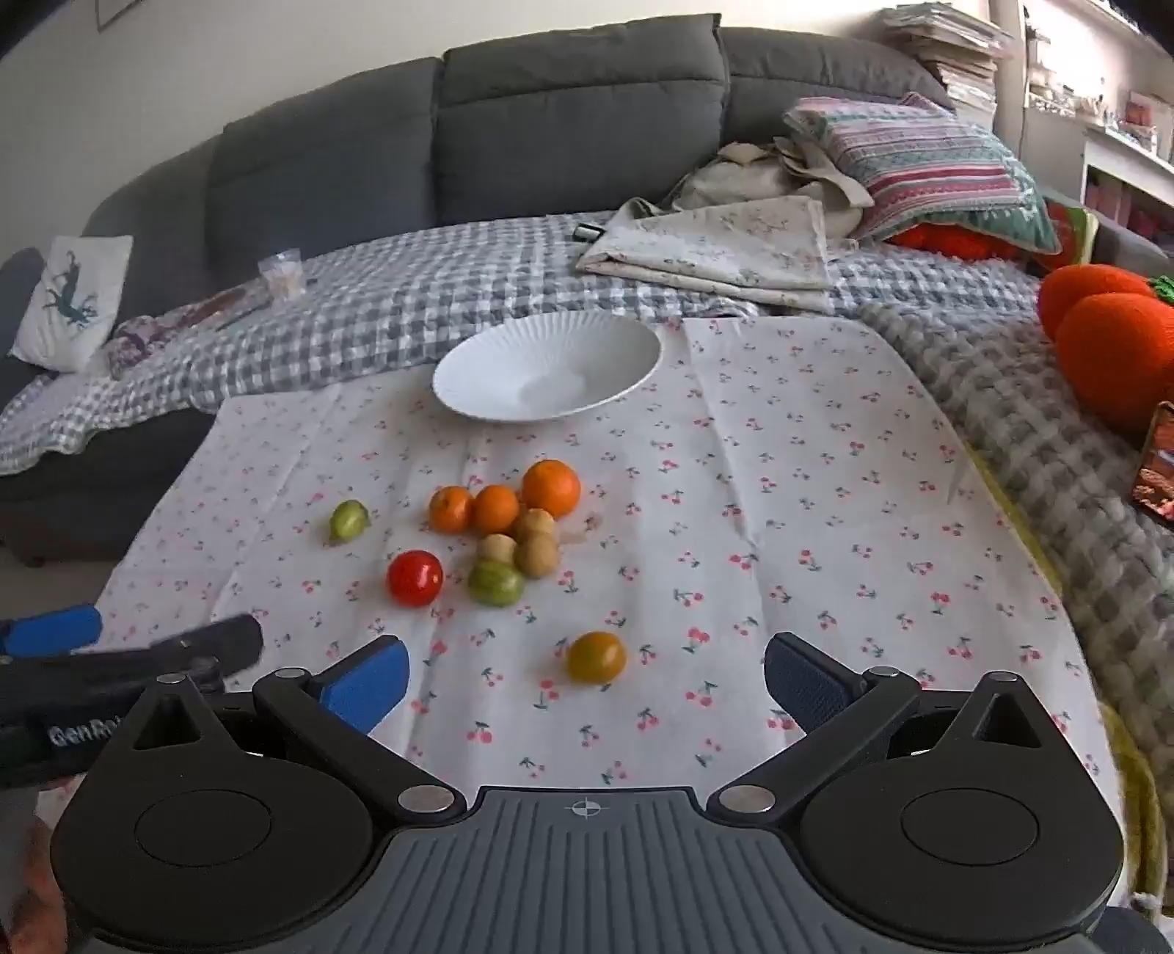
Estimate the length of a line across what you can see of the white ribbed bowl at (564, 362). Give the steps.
True size: about 20.8 cm
Edges: (432, 381), (660, 352)
Apparent size = sqrt((660 - 432)^2 + (381 - 352)^2) = 230 px
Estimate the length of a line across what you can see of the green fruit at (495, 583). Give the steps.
True size: about 3.1 cm
Edges: (470, 577), (522, 590)
Apparent size = sqrt((522 - 470)^2 + (590 - 577)^2) = 54 px
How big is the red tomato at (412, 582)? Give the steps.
True size: about 3.4 cm
Edges: (405, 605), (423, 551)
Apparent size = sqrt((423 - 405)^2 + (605 - 551)^2) = 57 px
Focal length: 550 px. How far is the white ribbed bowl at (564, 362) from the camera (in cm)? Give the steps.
Distance = focal length * true size / apparent size = 550 * 20.8 / 230 = 49.7 cm
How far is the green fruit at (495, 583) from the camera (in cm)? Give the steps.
Distance = focal length * true size / apparent size = 550 * 3.1 / 54 = 31.6 cm
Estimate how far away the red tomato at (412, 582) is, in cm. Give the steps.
Distance = focal length * true size / apparent size = 550 * 3.4 / 57 = 32.8 cm
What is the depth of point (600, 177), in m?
0.883
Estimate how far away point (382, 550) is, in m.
0.349
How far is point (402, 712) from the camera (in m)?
0.257
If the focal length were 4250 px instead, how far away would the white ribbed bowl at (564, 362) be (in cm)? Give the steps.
Distance = focal length * true size / apparent size = 4250 * 20.8 / 230 = 384.3 cm
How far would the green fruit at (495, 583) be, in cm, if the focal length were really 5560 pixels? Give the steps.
Distance = focal length * true size / apparent size = 5560 * 3.1 / 54 = 319.2 cm
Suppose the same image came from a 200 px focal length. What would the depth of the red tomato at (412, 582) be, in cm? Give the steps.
Distance = focal length * true size / apparent size = 200 * 3.4 / 57 = 11.9 cm
